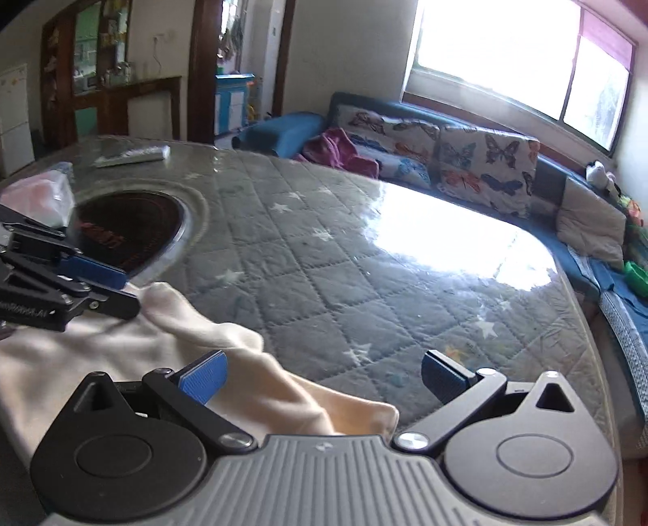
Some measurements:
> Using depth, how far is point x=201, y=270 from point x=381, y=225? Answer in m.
Straight-line distance, point x=201, y=270 to point x=381, y=225: 0.22 metres.
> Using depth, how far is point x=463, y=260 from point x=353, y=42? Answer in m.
Straight-line distance, point x=463, y=260 to point x=353, y=42: 1.79 metres.
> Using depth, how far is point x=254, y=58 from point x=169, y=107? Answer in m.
Straight-line distance, point x=254, y=58 to point x=169, y=107: 1.97 metres.
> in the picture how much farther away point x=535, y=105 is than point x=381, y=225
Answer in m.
Subtracting the depth of point x=381, y=225 from that of point x=535, y=105 gives 1.36 metres.
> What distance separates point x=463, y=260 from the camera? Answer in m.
The range from the camera to point x=463, y=260 is 0.34 metres.
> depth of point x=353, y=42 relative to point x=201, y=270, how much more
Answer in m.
The depth gap between point x=201, y=270 and the farther point x=353, y=42 is 1.15 metres.
